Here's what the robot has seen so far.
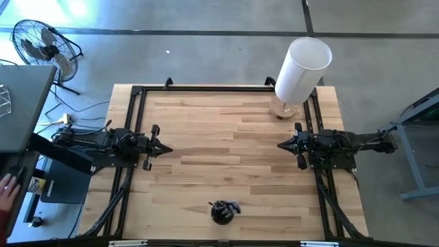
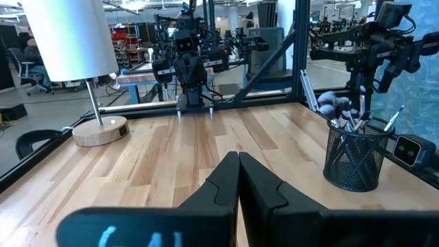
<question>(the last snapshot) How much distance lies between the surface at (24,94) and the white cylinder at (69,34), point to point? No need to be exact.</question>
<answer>About 191 inches</answer>
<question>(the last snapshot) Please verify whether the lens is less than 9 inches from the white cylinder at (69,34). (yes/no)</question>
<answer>No</answer>
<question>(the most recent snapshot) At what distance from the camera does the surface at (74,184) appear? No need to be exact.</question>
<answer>About 16 inches</answer>
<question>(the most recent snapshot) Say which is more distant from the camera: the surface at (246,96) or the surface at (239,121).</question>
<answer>The surface at (246,96)</answer>
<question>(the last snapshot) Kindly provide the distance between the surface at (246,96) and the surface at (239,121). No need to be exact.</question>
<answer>About 8 inches</answer>
